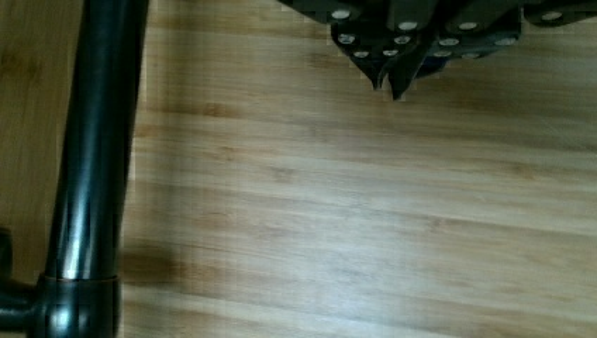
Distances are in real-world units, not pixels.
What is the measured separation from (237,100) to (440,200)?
10.9 cm

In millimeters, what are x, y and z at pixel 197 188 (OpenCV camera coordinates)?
(-53, 12, 215)

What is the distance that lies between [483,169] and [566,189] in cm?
3.6

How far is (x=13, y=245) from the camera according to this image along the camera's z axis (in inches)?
7.08

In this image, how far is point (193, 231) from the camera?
21.3cm

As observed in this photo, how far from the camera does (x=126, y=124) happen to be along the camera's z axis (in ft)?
0.503

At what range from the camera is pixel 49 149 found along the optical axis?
201 mm

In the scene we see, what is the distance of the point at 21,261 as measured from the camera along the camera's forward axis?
0.185 m

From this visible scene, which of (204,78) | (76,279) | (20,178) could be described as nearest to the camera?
(76,279)

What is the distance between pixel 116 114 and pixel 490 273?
0.169 m

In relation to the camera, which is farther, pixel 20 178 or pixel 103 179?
pixel 20 178

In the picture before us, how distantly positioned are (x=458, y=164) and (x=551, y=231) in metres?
0.050

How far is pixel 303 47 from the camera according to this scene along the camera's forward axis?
216 millimetres

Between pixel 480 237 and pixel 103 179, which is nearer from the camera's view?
pixel 103 179

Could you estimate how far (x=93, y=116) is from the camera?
0.489 feet

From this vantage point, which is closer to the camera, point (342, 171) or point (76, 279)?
point (76, 279)

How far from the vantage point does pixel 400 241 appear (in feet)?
0.662

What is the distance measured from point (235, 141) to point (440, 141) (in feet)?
0.323

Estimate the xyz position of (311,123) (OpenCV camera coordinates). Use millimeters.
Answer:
(3, -20, 212)

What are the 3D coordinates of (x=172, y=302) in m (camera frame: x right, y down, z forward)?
(-0.064, 0.067, 0.211)

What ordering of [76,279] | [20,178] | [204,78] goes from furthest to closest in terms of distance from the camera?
[204,78]
[20,178]
[76,279]

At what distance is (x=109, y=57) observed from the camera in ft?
0.497

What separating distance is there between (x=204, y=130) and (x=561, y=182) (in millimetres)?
169
